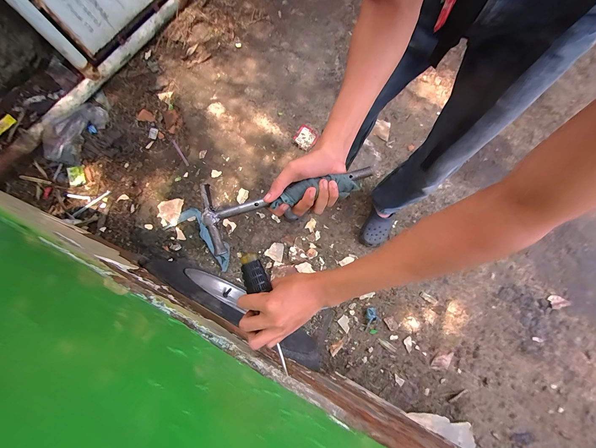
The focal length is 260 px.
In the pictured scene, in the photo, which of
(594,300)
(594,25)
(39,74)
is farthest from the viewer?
(39,74)

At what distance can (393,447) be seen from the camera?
0.343m

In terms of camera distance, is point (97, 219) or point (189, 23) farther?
point (189, 23)

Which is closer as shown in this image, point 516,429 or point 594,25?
point 594,25

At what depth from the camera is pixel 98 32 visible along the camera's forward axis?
1.032m

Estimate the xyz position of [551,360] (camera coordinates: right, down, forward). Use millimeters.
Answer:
(904, 486, 911)

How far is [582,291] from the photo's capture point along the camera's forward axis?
0.980 meters

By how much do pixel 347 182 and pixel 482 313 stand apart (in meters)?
0.944

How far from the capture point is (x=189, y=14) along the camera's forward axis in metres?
1.230

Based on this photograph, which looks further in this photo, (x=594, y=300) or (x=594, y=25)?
(x=594, y=300)

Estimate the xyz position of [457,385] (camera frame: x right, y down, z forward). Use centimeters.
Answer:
(56.6, 57.4, 90.7)

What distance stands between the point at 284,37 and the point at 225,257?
1.084 m

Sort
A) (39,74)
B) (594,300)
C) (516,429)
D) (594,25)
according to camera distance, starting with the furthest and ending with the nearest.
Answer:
(39,74)
(594,300)
(516,429)
(594,25)

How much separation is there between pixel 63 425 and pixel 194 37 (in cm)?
164.9

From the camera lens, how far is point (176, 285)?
0.558m

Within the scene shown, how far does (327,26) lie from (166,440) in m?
1.970

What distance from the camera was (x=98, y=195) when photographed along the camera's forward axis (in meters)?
1.060

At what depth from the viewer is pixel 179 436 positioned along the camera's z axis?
101.7cm

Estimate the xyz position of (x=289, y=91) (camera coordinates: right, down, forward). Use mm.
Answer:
(-38, -607, 1174)

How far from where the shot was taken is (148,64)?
1.164 m

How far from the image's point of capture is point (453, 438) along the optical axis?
2.797 feet

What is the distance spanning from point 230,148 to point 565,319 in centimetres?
146.5

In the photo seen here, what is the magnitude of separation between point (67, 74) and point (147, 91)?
35.4 cm
